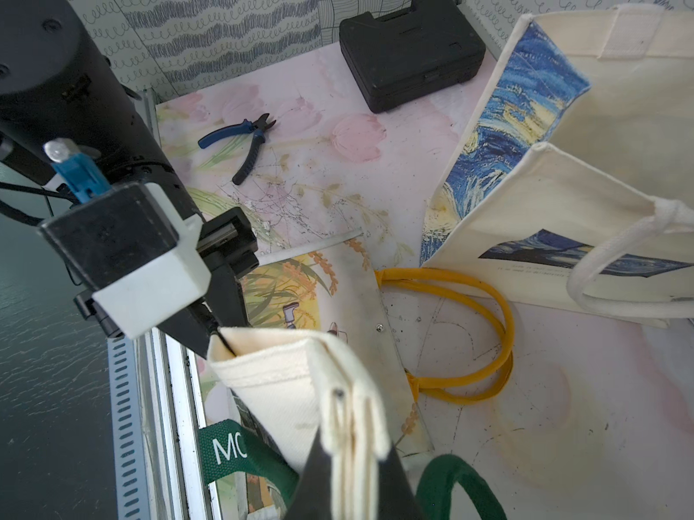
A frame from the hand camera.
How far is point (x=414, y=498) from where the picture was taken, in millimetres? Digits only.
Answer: 61
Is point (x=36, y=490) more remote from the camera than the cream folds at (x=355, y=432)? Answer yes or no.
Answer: yes
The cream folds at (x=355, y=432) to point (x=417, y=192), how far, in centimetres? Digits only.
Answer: 48.6
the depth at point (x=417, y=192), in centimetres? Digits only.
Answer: 51.3
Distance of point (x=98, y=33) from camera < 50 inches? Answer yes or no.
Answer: yes
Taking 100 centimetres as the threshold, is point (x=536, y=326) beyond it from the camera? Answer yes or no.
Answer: no
